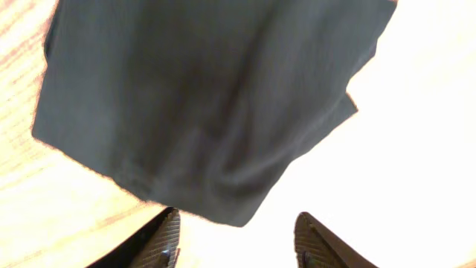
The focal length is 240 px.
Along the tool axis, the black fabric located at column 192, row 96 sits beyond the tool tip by 8.3 cm.
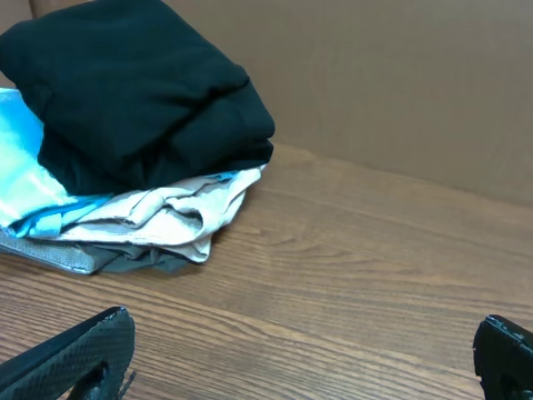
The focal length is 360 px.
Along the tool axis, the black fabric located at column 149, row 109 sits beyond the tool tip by 22.6 cm.
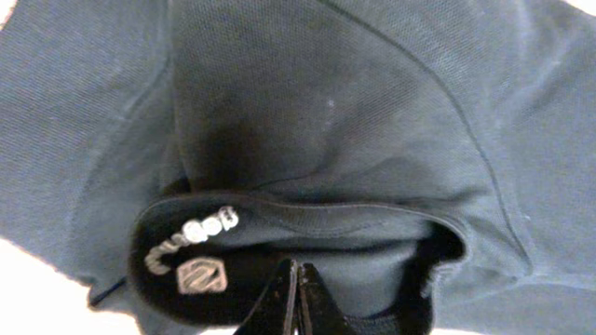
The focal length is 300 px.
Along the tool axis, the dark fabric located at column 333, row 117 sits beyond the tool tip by 4.1 cm.
